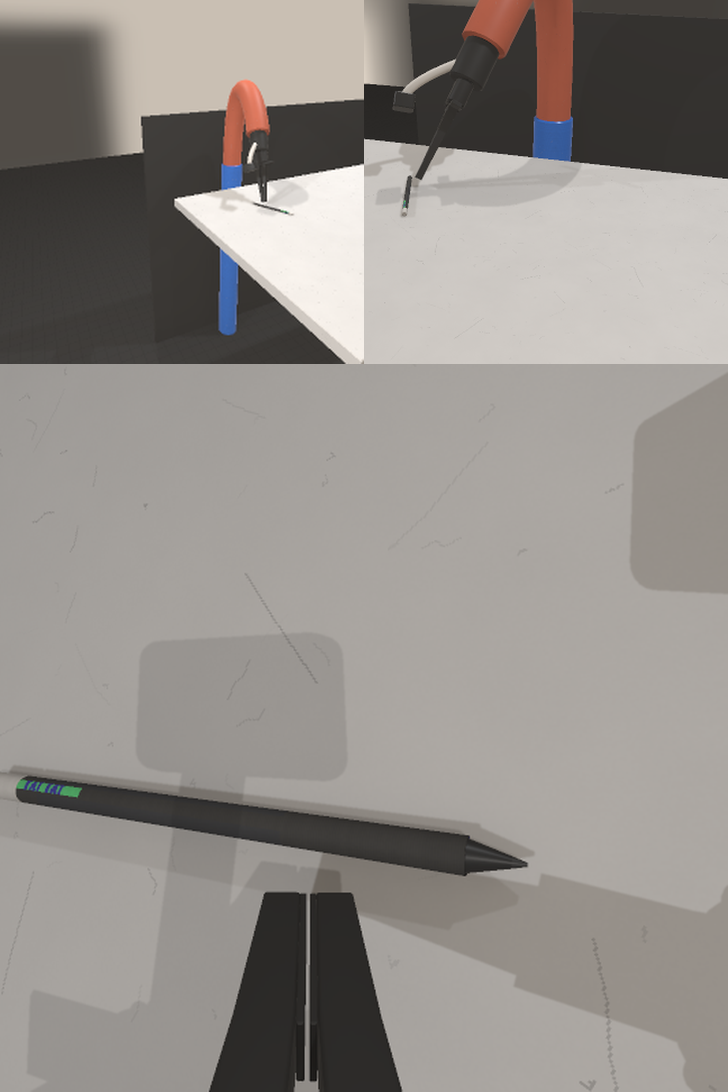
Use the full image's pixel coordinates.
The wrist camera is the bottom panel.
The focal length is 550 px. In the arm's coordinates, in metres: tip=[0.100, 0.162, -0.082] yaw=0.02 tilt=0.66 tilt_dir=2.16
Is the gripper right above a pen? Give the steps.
Pen: pixel (261, 824)
Where the gripper would land if lowered vertically: (332, 910)
Offset right in the picture ≈ -0.014 m
Offset up in the picture ≈ 0.016 m
Picture right, in the arm's axes = (cos(yaw), sin(yaw)) = (cos(0.02), sin(0.02)) = (1.000, 0.020)
Picture up, in the arm's axes = (-sin(yaw), cos(yaw)) = (-0.020, 1.000)
Move = offset right × picture right + offset up × picture up = -0.014 × (1.000, 0.020) + 0.016 × (-0.020, 1.000) = (-0.014, 0.016) m
Goal = tip + move = (0.100, 0.162) + (-0.014, 0.016) = (0.086, 0.178) m
Distance to move = √((-0.014)² + 0.016²) = 0.021 m
Lined up (within 0.02 m)? 0.021 ≥ 0.02, so no
